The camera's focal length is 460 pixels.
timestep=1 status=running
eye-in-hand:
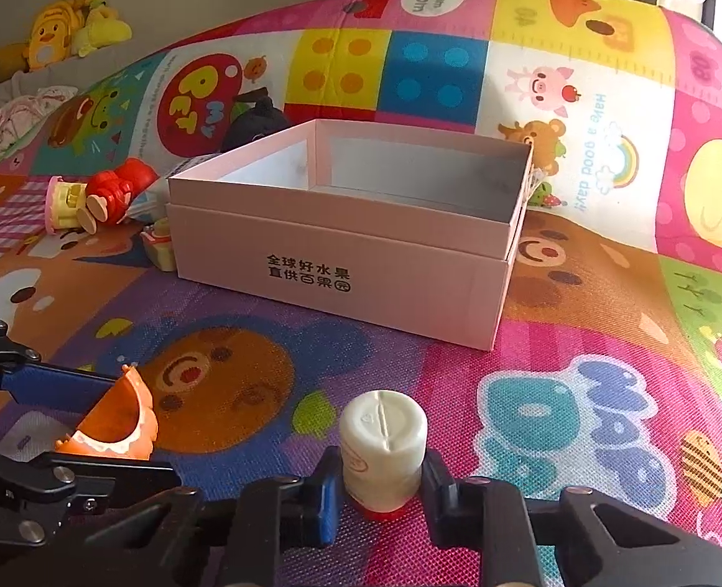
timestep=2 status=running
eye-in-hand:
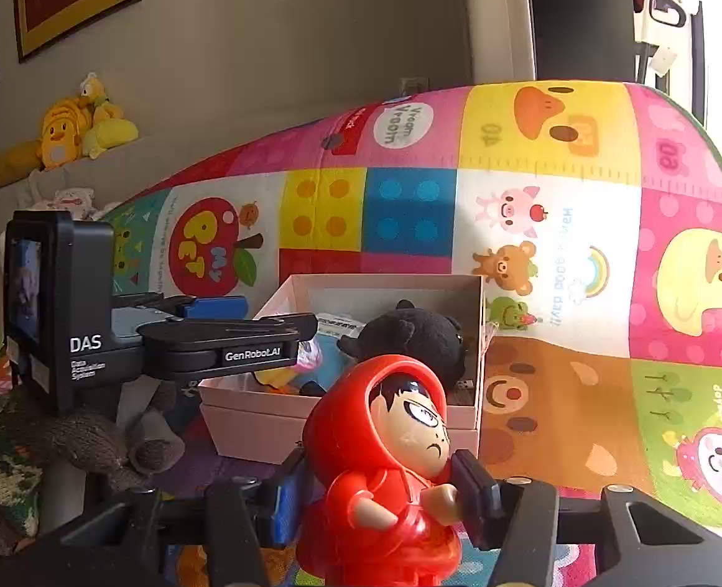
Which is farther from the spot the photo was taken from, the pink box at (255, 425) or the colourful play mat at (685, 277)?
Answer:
The colourful play mat is further away.
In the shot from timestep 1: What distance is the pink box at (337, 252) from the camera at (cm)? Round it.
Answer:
About 23 centimetres from the camera.
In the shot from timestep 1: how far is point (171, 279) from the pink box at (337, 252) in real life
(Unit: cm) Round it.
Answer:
roughly 13 centimetres
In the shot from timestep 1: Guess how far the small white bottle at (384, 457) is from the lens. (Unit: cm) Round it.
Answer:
The depth is 11 centimetres.
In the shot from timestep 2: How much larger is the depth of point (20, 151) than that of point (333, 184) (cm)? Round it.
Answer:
Depth difference is 85 centimetres.
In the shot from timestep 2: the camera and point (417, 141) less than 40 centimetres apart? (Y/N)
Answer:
N
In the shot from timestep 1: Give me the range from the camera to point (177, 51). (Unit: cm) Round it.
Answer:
Roughly 51 centimetres from the viewpoint.
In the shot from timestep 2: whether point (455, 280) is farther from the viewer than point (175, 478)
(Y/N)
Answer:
Y
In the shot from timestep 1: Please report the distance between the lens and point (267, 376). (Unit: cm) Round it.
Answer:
21 centimetres or so.
